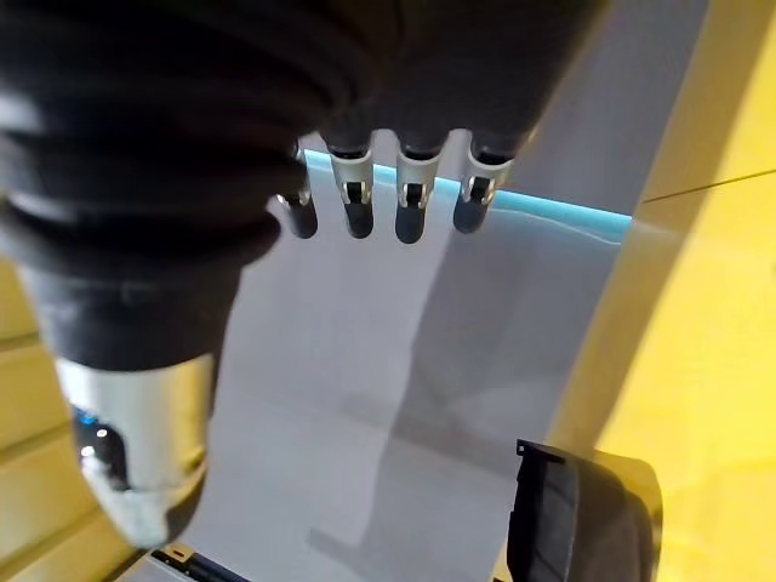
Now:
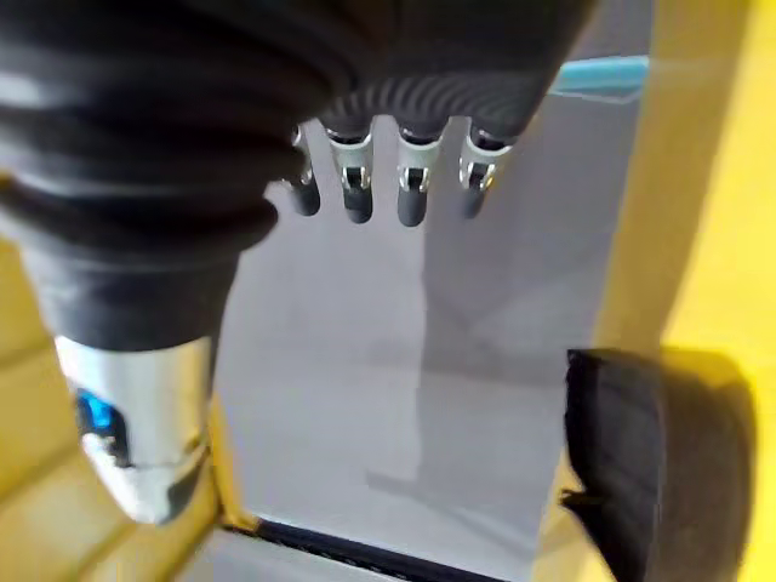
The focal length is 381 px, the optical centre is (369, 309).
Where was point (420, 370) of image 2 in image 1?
[389, 435]
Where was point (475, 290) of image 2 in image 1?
[456, 370]
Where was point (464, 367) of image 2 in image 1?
[431, 442]
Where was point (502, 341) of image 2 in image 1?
[471, 425]
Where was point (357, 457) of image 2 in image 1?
[305, 510]
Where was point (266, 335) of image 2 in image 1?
[248, 365]
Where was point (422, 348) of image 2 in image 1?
[395, 414]
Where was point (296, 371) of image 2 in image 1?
[268, 408]
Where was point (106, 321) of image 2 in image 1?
on the gripper
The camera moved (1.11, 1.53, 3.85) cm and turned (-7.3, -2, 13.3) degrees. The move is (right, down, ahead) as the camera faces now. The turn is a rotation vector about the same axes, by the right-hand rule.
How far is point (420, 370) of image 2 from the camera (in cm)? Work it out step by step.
In image 1: (389, 435)
Lens distortion: small
With the camera's turn undone = (389, 435) rotated by (7.3, 2, -13.3) degrees = (424, 375)
Shift in y = 375 − 370 = 5 px, too small to triangulate
Estimated depth ≈ 78.5 cm
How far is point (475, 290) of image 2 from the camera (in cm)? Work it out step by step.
In image 1: (456, 370)
Lens distortion: small
With the camera's turn undone = (456, 370) rotated by (7.3, 2, -13.3) degrees = (475, 299)
Shift in y = 299 − 290 = 9 px, too small to triangulate
Estimated depth ≈ 69.5 cm
